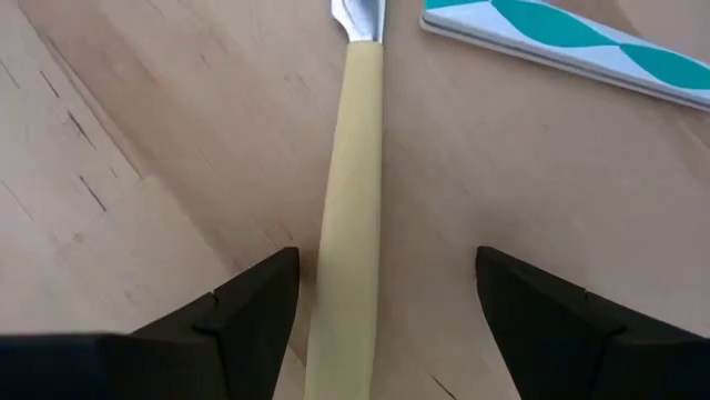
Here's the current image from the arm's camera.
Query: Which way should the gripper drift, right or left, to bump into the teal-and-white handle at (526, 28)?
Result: right
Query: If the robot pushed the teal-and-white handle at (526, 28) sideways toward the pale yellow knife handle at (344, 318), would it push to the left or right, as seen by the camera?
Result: left
